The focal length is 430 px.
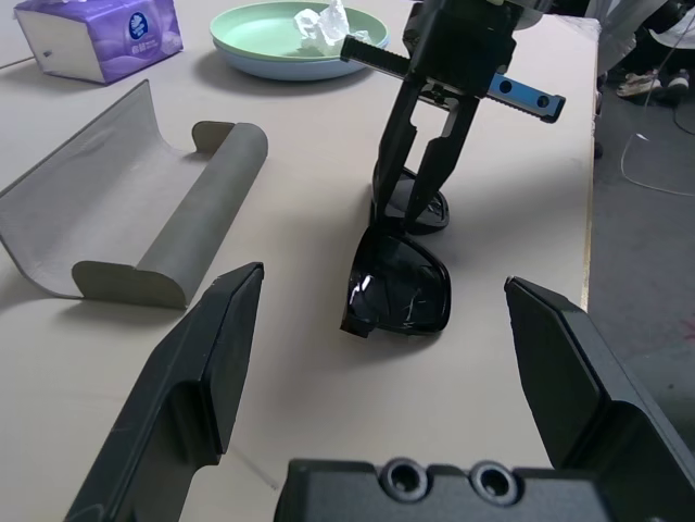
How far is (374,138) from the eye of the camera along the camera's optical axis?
35.6cm

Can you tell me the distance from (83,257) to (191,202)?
0.071m

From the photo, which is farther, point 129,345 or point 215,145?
point 215,145

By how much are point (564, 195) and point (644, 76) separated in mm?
1948

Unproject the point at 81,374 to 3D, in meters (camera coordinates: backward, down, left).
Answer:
(-0.198, 0.052, 0.123)

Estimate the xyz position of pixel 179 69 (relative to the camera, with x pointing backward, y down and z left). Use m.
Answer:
(-0.461, -0.210, 0.181)

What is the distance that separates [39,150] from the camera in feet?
1.111

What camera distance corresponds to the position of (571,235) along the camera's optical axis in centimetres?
27.3

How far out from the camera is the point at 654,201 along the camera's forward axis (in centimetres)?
142.1

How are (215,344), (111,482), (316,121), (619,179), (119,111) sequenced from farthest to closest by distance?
(619,179), (316,121), (119,111), (215,344), (111,482)

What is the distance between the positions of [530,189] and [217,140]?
0.234 meters

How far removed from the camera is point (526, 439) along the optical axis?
0.179 metres

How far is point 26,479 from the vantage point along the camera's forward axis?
166 mm

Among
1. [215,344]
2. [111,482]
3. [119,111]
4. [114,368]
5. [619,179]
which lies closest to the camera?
[111,482]

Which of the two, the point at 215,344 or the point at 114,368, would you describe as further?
the point at 114,368

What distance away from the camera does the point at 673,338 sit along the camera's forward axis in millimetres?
1052

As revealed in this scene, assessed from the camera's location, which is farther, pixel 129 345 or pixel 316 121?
pixel 316 121

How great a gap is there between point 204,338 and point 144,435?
23mm

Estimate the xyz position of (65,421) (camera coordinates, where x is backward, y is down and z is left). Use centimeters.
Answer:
(-18.2, 6.7, 12.0)

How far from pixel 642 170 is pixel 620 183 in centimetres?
13.8

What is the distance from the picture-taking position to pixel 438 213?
0.277m

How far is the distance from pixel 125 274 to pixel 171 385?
157mm

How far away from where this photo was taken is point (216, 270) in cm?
24.7
